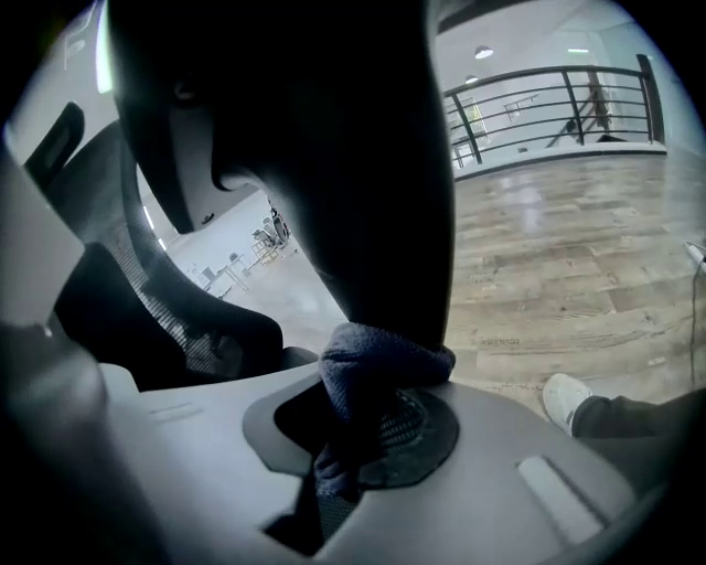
Depth estimate for the dark blue cloth at pixel <380, 363>, please. Report lengths in m. 0.08 metres
Now determine: the spot at pixel <275, 296> or the spot at pixel <314, 281>, which is farther from the camera? The spot at pixel <275, 296>
How far is the spot at pixel <287, 277> from me, looking through this camera? Report lengths in m. 2.37 metres
Is the camera more than 0.85 metres away from the spot at pixel <298, 283>? Yep
